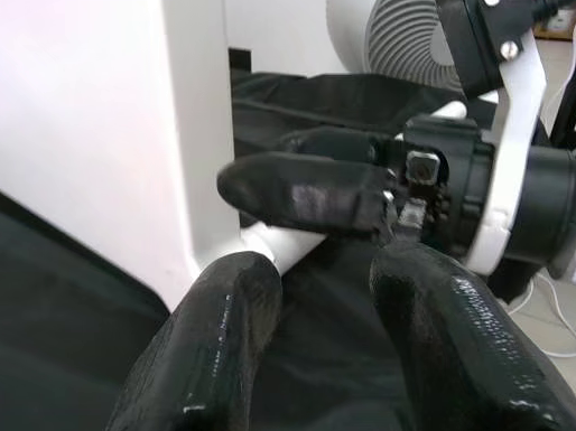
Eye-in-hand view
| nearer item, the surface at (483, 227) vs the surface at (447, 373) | The surface at (447, 373). |
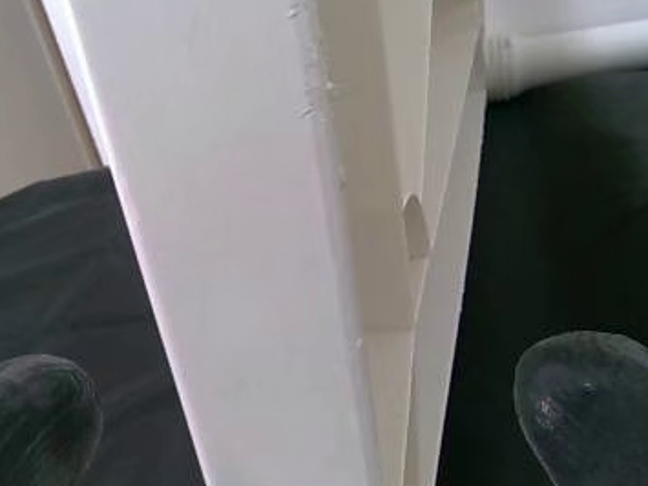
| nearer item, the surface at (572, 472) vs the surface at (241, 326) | The surface at (572, 472). |
